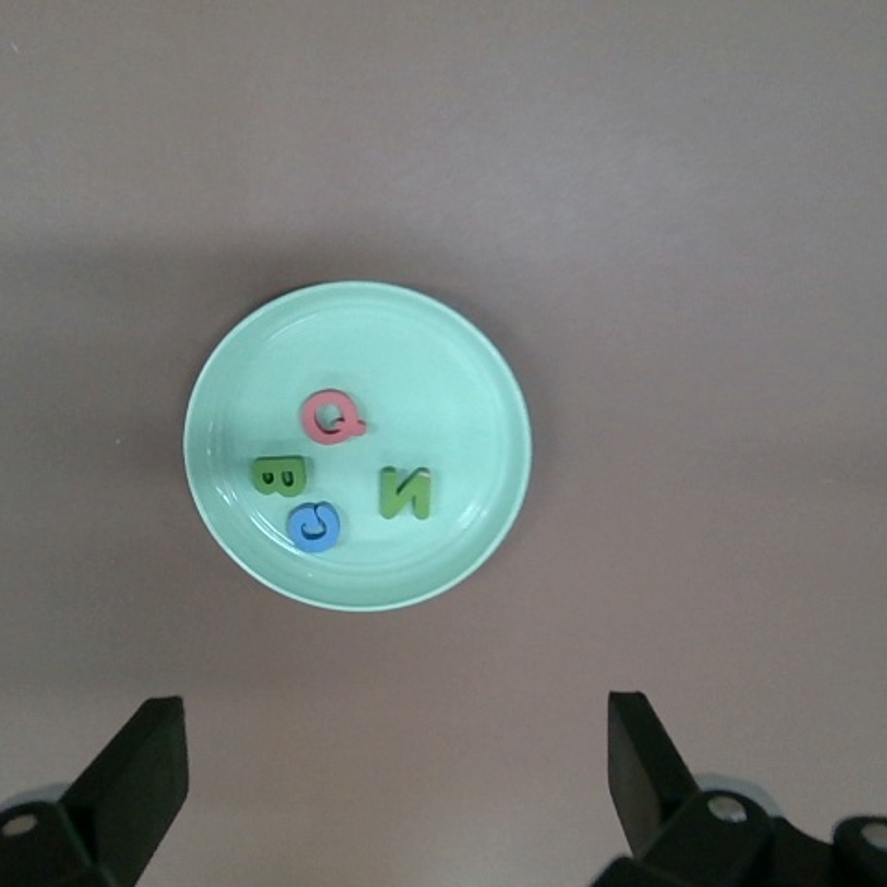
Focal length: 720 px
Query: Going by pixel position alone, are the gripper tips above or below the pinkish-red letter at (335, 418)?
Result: Below.
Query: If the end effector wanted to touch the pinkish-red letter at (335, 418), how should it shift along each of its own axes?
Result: 5.1 cm left / 4.6 cm up / 26.7 cm forward.
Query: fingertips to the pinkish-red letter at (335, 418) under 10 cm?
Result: No.
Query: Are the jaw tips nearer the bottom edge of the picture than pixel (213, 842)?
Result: No.
